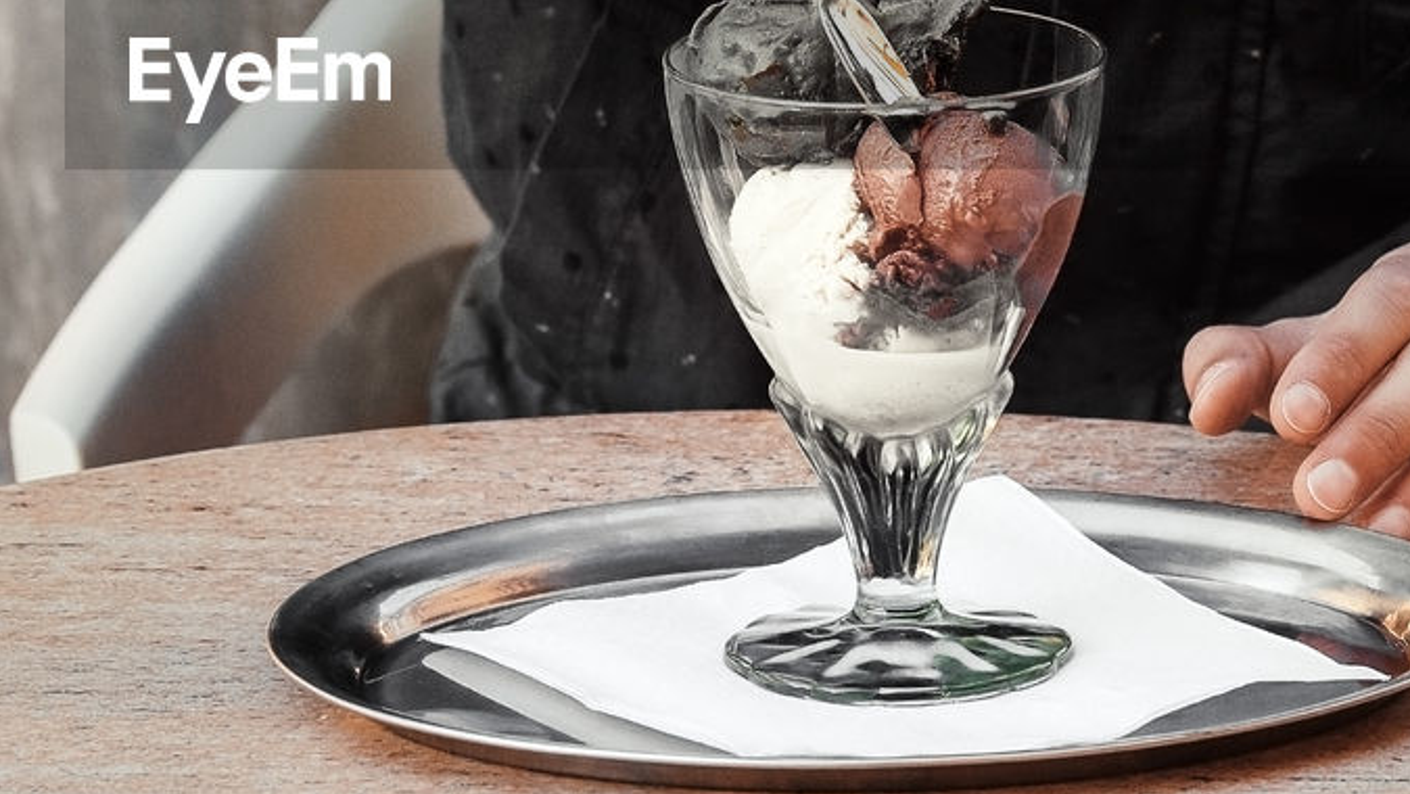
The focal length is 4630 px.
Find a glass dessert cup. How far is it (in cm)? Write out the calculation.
Location: (897, 324)
Opposite edges: (882, 701), (978, 15)
Size in pixels = √((978 - 882)² + (701 - 15)²) = 693 px
Physical size ≈ 15.3 cm
Distance from the camera = focal length × physical size / size in pixels = 4630 × 15.3 / 693 = 102.2 cm
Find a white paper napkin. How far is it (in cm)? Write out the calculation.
Location: (980, 567)
Opposite edges: (435, 638), (1373, 671)
Size in pixels = √((1373 - 435)² + (671 - 638)²) = 939 px
Physical size ≈ 20.8 cm
Distance from the camera = focal length × physical size / size in pixels = 4630 × 20.8 / 939 = 102.6 cm
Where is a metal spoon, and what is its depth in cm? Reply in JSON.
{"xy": [836, 1], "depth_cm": 103.5}
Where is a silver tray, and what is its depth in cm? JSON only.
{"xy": [761, 531], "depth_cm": 112.3}
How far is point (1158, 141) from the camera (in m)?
1.388
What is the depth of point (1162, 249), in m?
1.401
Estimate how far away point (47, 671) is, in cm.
102.5
